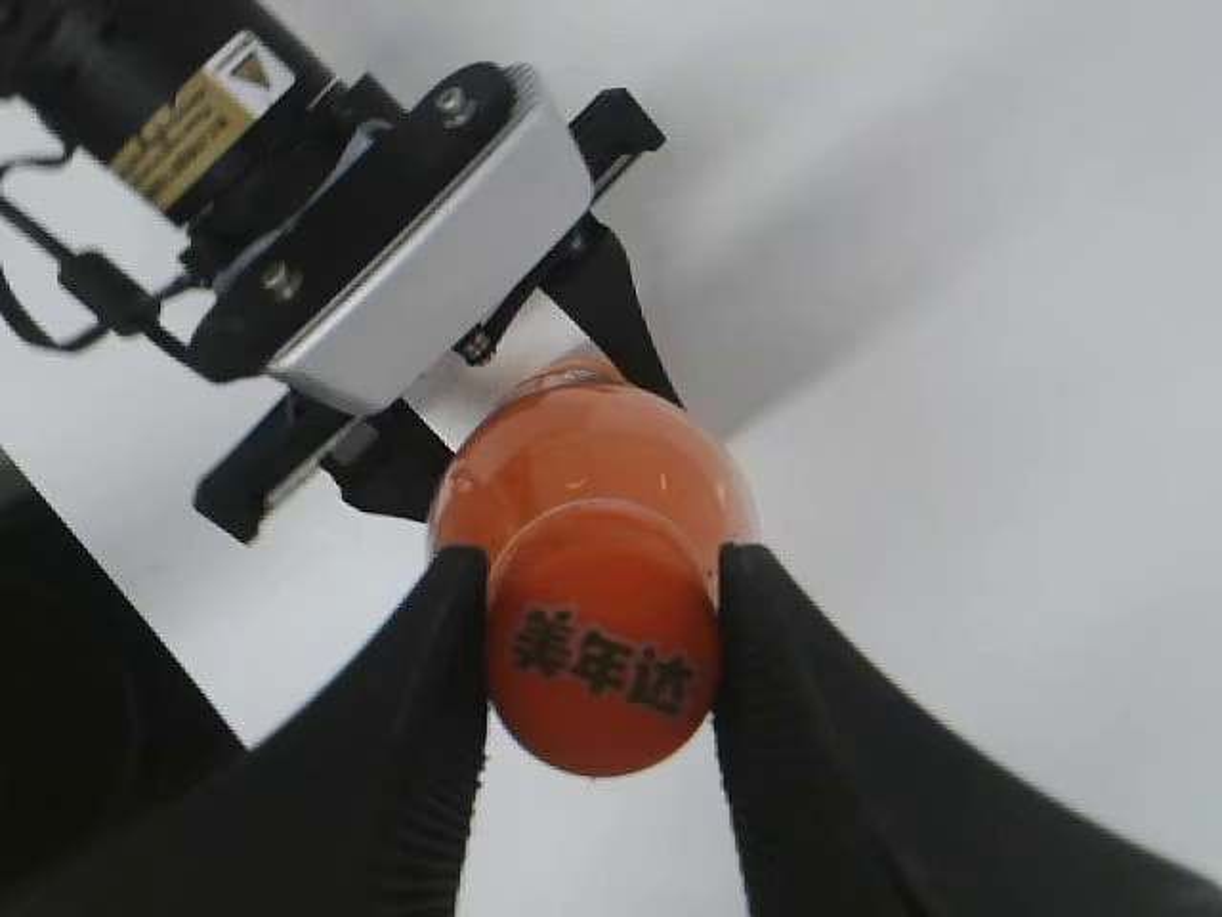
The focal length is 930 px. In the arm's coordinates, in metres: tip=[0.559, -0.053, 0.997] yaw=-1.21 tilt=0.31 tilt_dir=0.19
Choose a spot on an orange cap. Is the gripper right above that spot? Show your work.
Orange cap: at (604, 658)
Going straight down, the gripper lands at: (606, 619)
Offset right in the picture ≈ -0.001 m
Offset up in the picture ≈ -0.002 m
Picture right, in the arm's axes = (cos(yaw), sin(yaw)) = (cos(-1.21), sin(-1.21)) = (0.353, -0.936)
Picture up, in the arm's axes = (-sin(yaw), cos(yaw)) = (0.936, 0.353)
Move = offset right · picture right + offset up · picture up = -0.001 · (0.353, -0.936) + (-0.002) · (0.936, 0.353) = (-0.002, 0.000) m
Target = tip + move = (0.559, -0.053) + (-0.002, 0.000) = (0.557, -0.053) m
Distance to move = √((-0.002)² + 0.000²) = 0.002 m
Lined up (within 0.02 m)? 0.002 < 0.02, so yes
